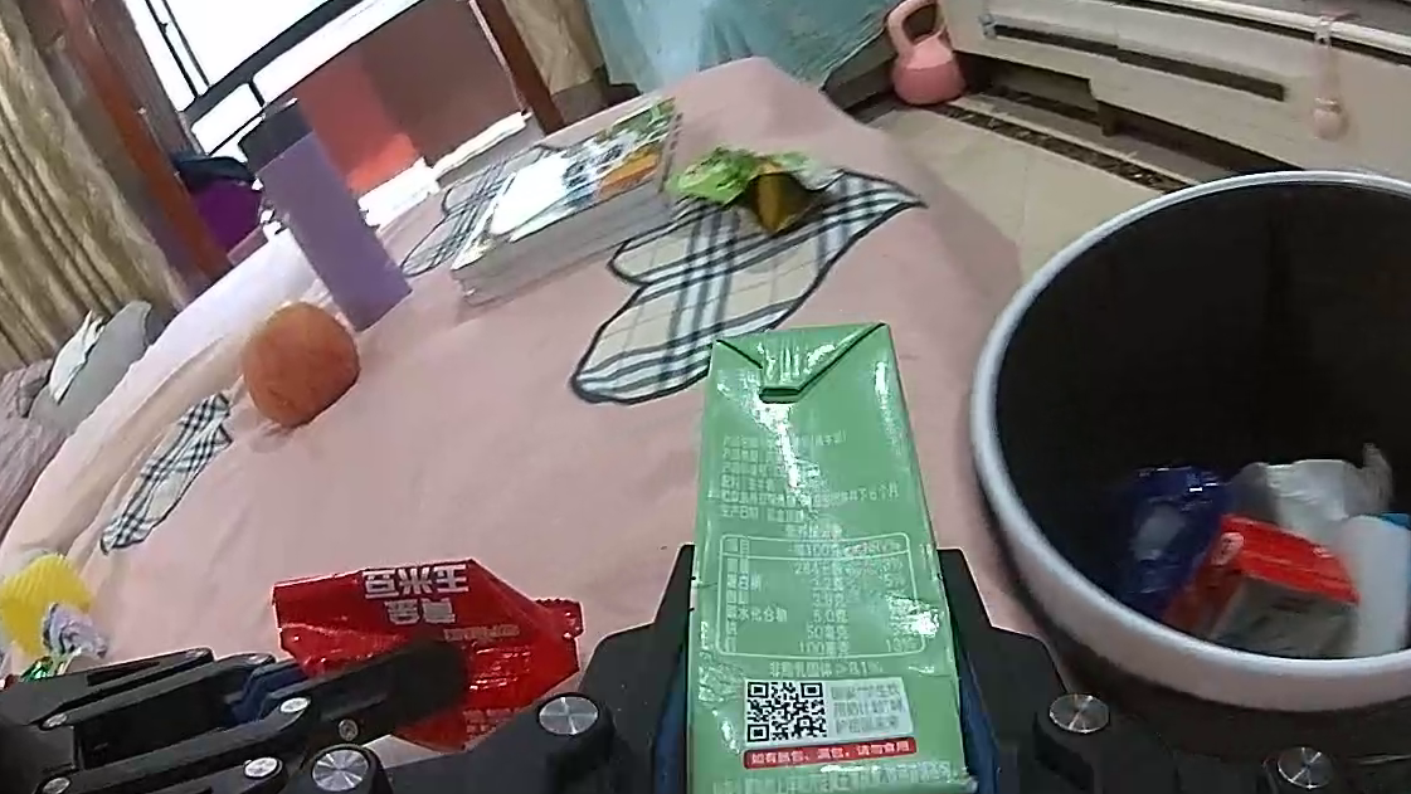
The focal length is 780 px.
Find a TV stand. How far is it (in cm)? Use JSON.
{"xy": [1237, 47], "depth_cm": 93.3}
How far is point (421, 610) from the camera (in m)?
0.166
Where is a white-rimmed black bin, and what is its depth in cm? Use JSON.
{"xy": [1302, 436], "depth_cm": 28.9}
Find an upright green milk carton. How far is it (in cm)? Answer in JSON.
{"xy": [812, 550], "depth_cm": 9.9}
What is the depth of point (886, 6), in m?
1.614
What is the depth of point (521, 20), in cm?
218.3
